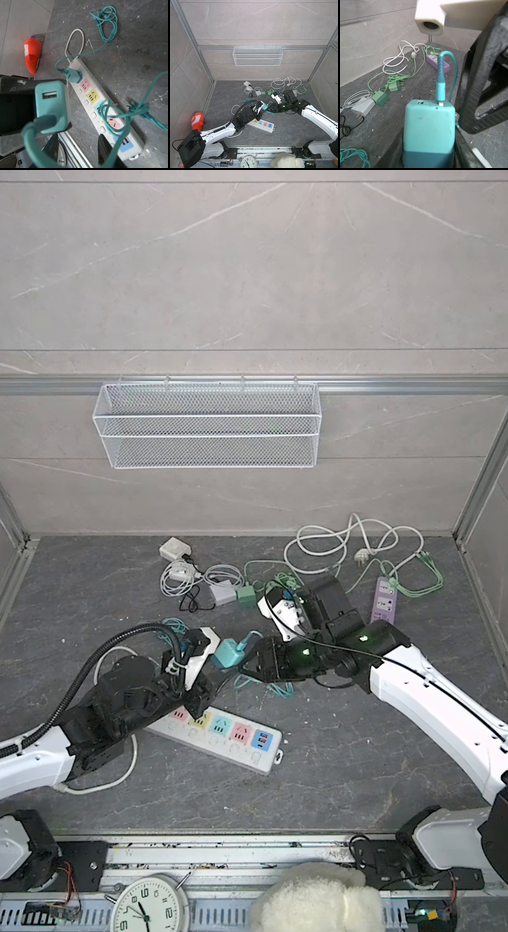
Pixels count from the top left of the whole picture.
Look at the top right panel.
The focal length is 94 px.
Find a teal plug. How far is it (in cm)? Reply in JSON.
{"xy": [428, 119], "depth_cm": 7.2}
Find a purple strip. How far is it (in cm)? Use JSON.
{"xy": [434, 62], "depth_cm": 49.4}
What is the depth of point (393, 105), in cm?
35.2
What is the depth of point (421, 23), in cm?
10.4
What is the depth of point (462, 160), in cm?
6.3
